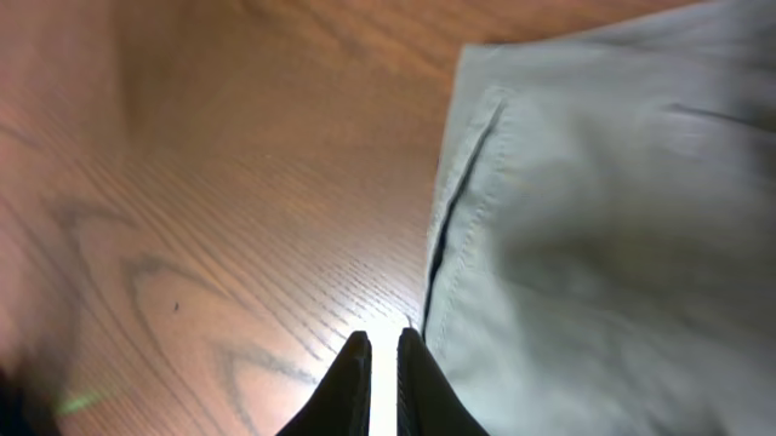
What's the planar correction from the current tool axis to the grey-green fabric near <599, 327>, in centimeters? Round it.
right 10, down 6
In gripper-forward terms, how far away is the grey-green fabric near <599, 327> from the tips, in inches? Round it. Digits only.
3
